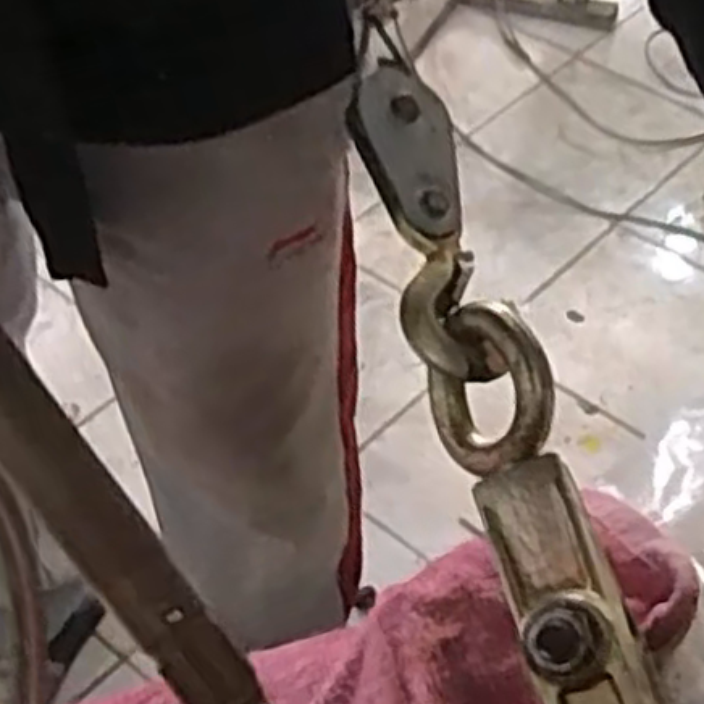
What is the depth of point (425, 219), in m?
0.45
